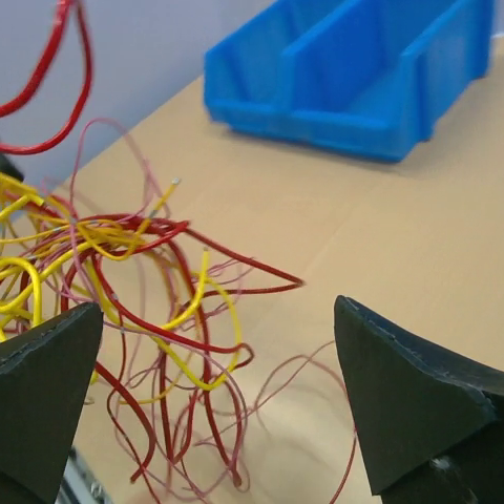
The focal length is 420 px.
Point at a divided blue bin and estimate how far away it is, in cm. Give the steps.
Position in the image: (356, 78)
Edge pixels: (205, 80), (471, 80)
Apparent size = 471 - 205 = 266 px
True size ≈ 33.6 cm
Distance from the camera = focal length · true size / apparent size = 420 · 33.6 / 266 = 53.1 cm
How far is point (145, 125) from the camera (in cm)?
76.2
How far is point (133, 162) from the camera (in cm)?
67.4
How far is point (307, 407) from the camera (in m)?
0.300
